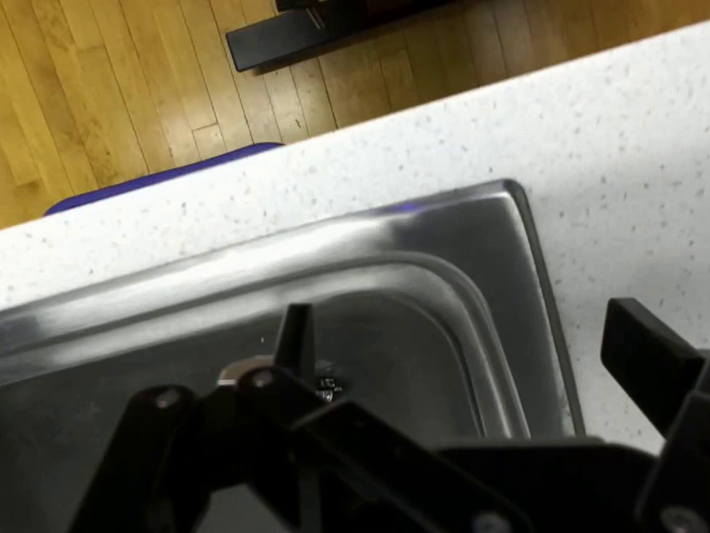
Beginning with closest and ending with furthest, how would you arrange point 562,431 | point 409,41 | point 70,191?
point 562,431 < point 409,41 < point 70,191

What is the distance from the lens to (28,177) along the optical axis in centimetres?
115.7

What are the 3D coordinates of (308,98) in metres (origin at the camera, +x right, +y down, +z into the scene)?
(-0.095, -0.339, 1.085)

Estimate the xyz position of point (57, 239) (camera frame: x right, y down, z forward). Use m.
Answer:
(-0.152, -0.014, 0.277)

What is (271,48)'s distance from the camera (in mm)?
996

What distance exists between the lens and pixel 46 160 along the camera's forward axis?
1.15 metres

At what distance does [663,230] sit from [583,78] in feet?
0.27

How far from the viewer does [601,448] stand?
0.09 metres

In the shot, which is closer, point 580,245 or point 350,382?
point 580,245

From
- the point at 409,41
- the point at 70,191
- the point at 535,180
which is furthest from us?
the point at 70,191

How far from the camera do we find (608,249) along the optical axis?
259 millimetres

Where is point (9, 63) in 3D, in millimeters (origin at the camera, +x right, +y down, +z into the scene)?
(-707, -417, 1106)

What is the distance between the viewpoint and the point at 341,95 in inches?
42.51

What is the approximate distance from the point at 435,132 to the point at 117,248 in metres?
0.17

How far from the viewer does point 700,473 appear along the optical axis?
7.7cm

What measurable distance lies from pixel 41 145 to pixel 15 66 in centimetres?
16.3

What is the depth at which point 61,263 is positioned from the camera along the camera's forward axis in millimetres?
280

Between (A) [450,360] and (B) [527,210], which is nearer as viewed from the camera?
(B) [527,210]

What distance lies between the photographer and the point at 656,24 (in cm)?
101.2

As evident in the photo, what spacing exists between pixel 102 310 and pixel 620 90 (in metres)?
0.27

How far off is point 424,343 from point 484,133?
0.356ft

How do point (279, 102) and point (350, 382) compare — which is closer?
point (350, 382)

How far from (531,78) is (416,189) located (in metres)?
0.07
